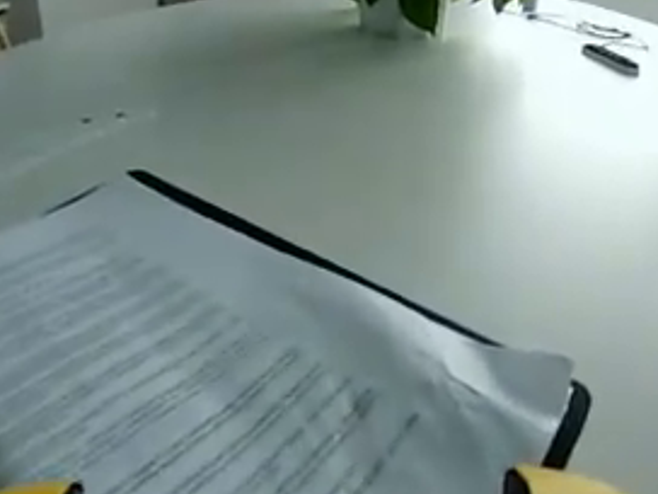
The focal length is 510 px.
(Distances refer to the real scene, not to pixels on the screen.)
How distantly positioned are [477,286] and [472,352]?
0.195 feet

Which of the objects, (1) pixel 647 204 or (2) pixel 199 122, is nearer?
(1) pixel 647 204

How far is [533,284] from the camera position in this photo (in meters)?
0.254

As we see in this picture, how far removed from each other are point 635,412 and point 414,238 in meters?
0.152

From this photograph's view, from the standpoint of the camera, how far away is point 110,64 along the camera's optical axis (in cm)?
60.6

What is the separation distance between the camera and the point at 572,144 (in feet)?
1.341

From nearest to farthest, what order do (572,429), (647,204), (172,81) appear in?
(572,429)
(647,204)
(172,81)

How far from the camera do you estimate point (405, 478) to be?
156mm

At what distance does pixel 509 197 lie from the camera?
328 mm

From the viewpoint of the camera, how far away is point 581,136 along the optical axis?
426mm

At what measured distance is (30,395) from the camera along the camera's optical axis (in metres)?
0.172

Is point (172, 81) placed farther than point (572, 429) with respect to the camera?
Yes

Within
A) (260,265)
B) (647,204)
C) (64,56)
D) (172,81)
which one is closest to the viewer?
(260,265)

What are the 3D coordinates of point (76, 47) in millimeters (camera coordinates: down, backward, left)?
(-331, -718, 410)

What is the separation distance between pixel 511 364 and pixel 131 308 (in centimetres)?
16.8

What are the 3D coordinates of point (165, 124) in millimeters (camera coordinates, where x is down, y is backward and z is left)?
(-107, -420, 141)

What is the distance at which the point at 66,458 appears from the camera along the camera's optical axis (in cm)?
15.2

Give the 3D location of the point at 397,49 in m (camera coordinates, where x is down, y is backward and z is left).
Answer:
(-0.263, -0.644, -0.095)

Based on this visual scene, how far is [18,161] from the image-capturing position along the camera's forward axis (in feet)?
1.218

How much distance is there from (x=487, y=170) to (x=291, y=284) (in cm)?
19.4

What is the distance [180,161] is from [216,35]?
44.3 centimetres

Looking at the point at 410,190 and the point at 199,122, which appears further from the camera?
the point at 199,122

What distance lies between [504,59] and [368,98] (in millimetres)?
283
